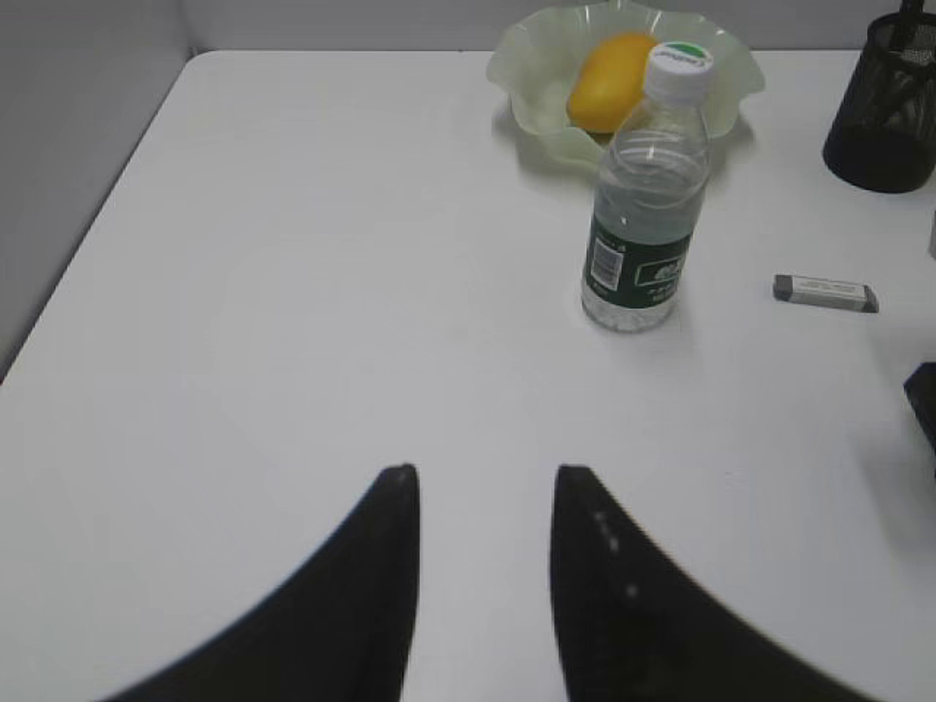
Ignoring sideways offset, the bottle is ahead of the fingertips along the approach axis by 27.5 cm.
The gripper's remaining advance to be level with the eraser @ (791, 288) is 34.2 cm.
On the wrist cam picture, the bottle is away from where the fingers aim, vertically, by 2.0 cm up.
To reach the eraser @ (791, 288), the hand has to go right.
To line the gripper up with the bottle, it needs to move 9.1 cm right.
